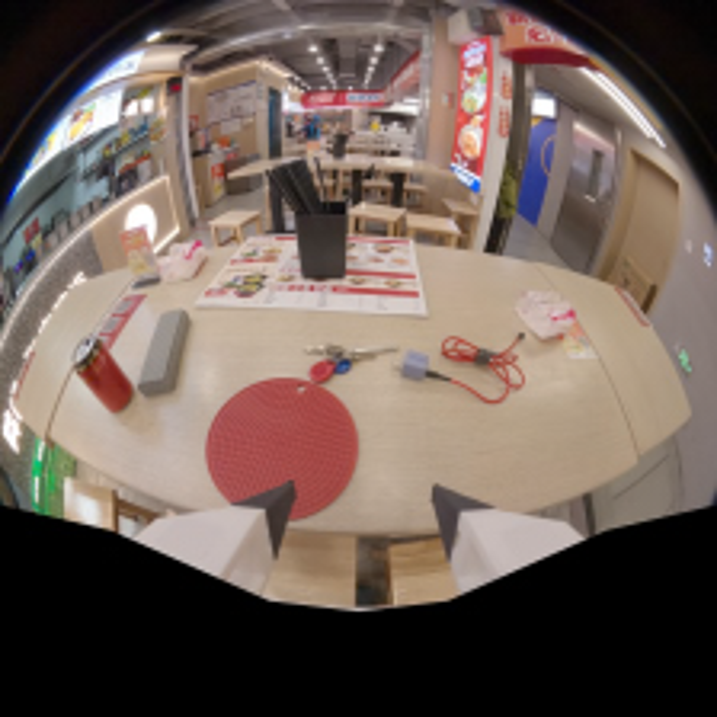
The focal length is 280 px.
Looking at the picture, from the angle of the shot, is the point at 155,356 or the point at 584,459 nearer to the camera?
the point at 584,459

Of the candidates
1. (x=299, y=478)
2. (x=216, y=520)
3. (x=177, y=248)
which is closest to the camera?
(x=216, y=520)

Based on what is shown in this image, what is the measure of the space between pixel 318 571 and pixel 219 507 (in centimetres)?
30.8

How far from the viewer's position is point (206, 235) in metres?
2.430

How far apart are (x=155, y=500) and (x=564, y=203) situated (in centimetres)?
412.0

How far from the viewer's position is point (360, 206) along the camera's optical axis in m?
1.649

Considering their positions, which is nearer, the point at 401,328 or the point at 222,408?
the point at 222,408

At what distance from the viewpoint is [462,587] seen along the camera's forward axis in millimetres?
72

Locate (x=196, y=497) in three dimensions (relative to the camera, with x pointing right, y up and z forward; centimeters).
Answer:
(-17.3, -14.7, 23.6)

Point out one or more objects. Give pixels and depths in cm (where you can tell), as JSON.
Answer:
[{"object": "red can", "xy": [104, 372]}, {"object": "charger", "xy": [417, 366], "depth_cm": 33.5}, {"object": "printed placemat", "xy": [321, 286], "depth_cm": 48.0}, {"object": "grey case", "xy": [164, 350], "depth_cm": 33.6}, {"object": "black holder", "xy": [321, 238], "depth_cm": 43.1}, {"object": "small wrapped packet", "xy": [545, 315], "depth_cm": 39.0}]

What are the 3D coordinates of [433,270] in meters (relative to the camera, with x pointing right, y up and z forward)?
(0.153, 0.184, 0.537)

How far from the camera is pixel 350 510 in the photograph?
24.4 cm

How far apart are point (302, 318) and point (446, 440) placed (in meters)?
0.274

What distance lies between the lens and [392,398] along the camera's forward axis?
33.3 centimetres

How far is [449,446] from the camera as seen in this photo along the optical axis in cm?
29.2

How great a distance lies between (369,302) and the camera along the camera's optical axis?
1.481 ft

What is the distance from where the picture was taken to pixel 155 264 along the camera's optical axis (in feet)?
1.630

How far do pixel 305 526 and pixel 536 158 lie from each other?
15.542ft
